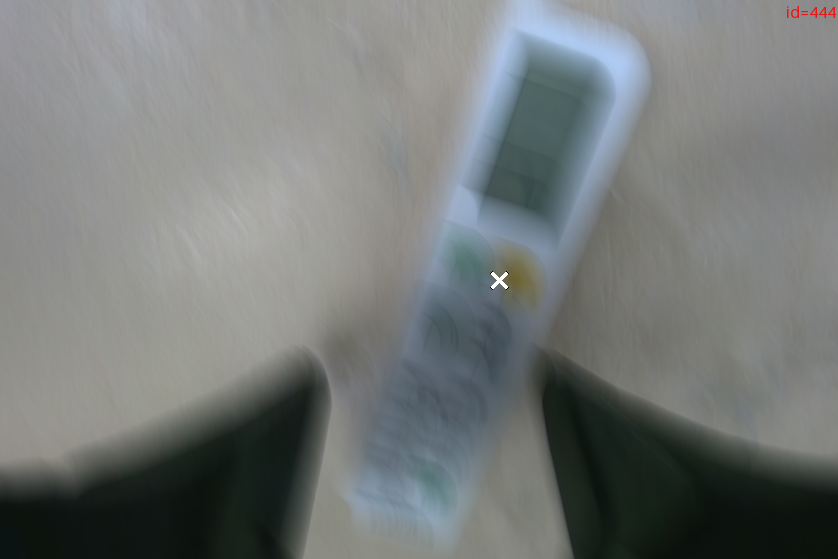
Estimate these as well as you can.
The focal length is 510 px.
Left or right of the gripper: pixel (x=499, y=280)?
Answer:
right
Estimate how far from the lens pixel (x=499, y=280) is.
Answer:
about 129mm
